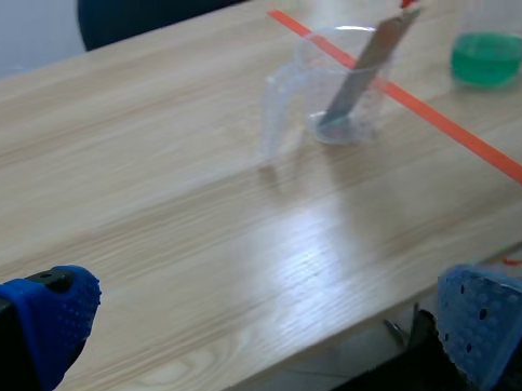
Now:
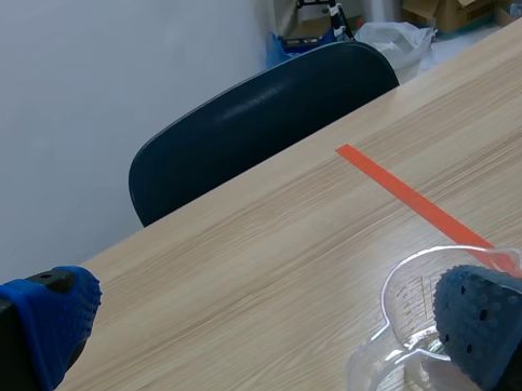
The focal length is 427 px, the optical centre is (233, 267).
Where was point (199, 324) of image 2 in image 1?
[139, 110]
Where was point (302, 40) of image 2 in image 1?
out of view
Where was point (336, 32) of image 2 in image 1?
out of view
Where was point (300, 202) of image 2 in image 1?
[234, 42]
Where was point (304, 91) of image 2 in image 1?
out of view
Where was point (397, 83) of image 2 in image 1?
out of view
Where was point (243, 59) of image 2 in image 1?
out of view
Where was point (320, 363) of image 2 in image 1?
[240, 130]
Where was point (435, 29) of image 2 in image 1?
out of view
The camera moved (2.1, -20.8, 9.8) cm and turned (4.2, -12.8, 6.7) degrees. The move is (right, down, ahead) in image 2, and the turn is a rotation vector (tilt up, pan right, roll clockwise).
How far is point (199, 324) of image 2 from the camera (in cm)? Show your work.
Same point in image 1: (139, 110)
Lens distortion: small
With the camera's turn undone = (139, 110) rotated by (-4.2, 12.8, -6.7) degrees = (222, 154)
Parallax in y = 154 - 324 = -170 px
Pixels from centre = 154 - 267 = -113 px
Depth = (focal length * move down - pixels from centre * move ahead) / parallax = (427 * (-20.8) - (-113) * 9.8) / (-170) = (-8881.6 - (-1107.4)) / (-170) = -7774.2 / (-170) = 45.7 cm
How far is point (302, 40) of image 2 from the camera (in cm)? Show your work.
Same point in image 1: out of view, so can't triangulate
Estimated depth: about 180.0 cm
